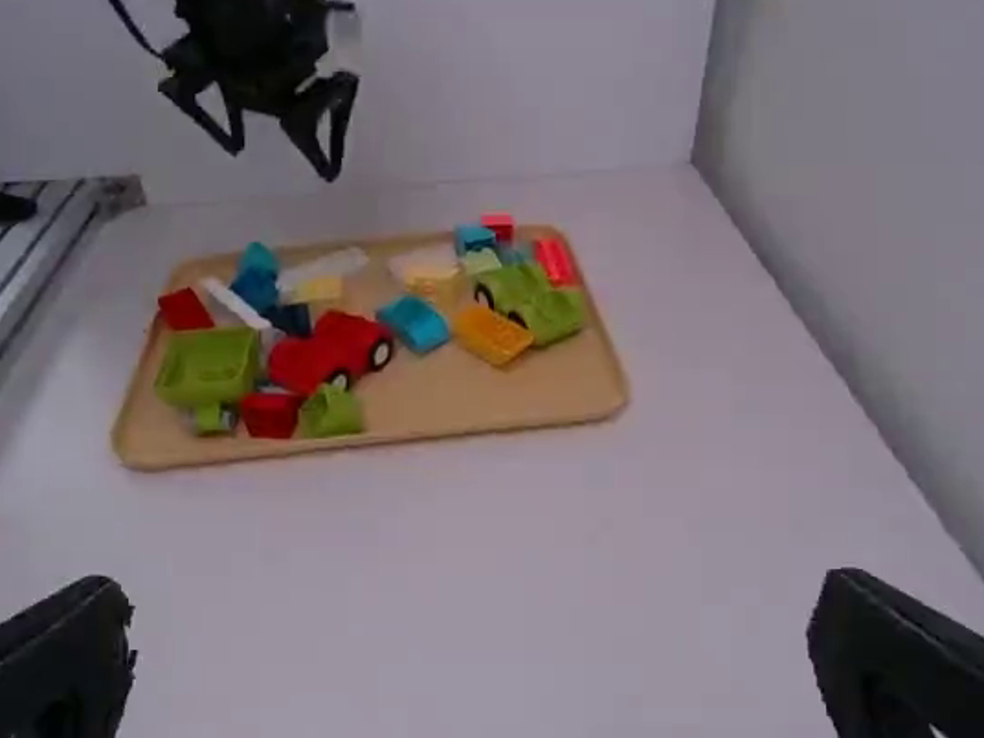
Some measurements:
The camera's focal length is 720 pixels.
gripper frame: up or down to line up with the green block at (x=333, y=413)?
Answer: The gripper should go down.
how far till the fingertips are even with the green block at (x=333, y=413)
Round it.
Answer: 0.36 m along the approach axis.
